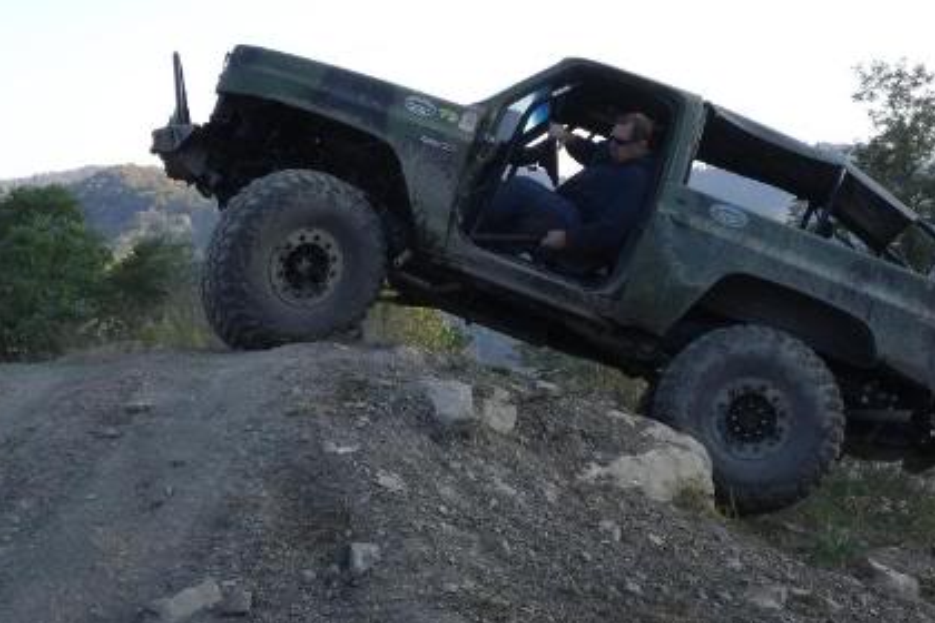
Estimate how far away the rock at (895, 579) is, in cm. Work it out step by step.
Endpoints: (865, 569), (920, 593)
Real size ≈ 25.3 cm
Size in the image = √((920 − 865)² + (593 − 569)²) = 60 px
Focal length ≈ 2670 px
Distance from the camera = focal length × real size ÷ size in the image = 2670 × 25.3 ÷ 60 = 1125.8 cm
